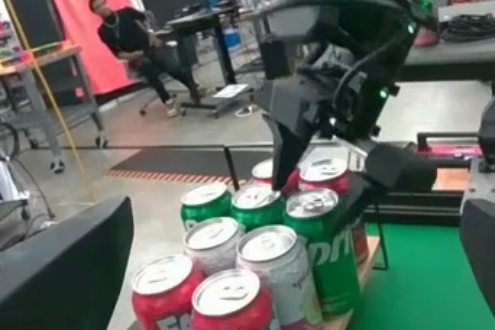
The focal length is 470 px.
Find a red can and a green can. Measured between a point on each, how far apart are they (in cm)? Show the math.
Red can: at (167, 281), depth ≈ 39.3 cm
Green can: at (311, 212), depth ≈ 43.8 cm
Gap across the image ≈ 13.7 cm
Depth gap = 43.8 − 39.3 = 4.5 cm
Total distance = √(gap across the image² + depth gap²) = √(13.7² + 4.5²) = 14.4 cm
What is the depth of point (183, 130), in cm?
420.5
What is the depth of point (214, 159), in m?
3.40
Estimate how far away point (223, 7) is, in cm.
443.1
